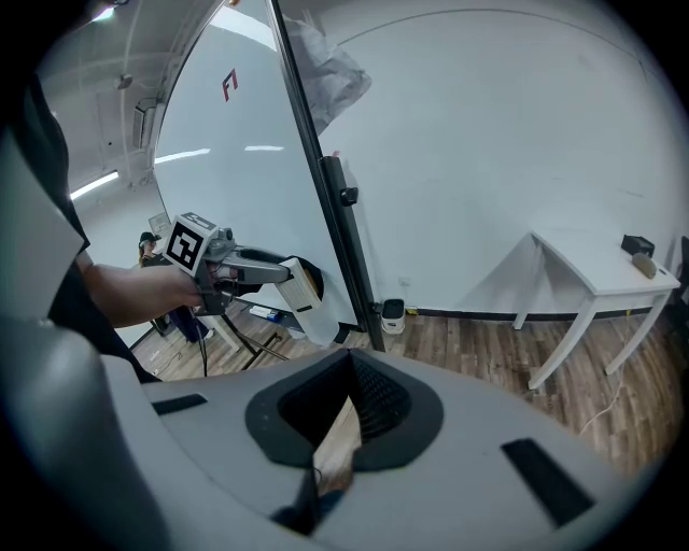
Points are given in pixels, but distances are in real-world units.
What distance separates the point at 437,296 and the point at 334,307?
1175 mm

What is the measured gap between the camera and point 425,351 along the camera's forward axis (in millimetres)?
1086

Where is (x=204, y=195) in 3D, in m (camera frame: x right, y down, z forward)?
(-0.428, -0.231, 0.365)

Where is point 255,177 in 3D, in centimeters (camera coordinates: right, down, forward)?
(-17.2, -17.9, 25.5)

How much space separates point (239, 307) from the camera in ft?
7.80

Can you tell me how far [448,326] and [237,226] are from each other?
4.935 ft

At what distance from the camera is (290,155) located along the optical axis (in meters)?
0.21

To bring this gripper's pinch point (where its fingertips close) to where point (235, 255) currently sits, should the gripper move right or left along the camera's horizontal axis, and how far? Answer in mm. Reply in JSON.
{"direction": "left", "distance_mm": 172}

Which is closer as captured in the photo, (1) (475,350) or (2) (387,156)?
(2) (387,156)

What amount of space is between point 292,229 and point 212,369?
2.16 metres

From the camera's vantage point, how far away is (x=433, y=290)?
47.88 inches

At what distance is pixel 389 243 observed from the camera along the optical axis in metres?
1.17

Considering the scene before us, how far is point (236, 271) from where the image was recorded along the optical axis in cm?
21.0

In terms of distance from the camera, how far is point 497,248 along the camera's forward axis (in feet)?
2.75

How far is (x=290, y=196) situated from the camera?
24.9 cm

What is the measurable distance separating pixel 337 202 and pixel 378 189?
942mm

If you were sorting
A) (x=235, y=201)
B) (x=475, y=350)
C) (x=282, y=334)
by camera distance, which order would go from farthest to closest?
(x=282, y=334)
(x=475, y=350)
(x=235, y=201)

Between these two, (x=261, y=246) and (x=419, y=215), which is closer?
(x=261, y=246)

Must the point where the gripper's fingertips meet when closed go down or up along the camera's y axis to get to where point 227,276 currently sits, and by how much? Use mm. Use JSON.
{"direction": "up", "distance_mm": 48}

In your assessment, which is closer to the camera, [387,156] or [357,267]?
[357,267]

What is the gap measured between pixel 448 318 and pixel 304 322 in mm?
1381

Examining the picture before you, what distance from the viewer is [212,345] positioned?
170.4cm

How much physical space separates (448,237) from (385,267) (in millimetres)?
522

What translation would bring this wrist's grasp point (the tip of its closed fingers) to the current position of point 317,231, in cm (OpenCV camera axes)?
(-4.3, -12.1, 15.7)

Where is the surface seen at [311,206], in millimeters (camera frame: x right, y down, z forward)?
(-56, -105, 242)

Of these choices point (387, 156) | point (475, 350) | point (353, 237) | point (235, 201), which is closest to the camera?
point (353, 237)

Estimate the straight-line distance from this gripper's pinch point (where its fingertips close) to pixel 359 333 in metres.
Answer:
0.27
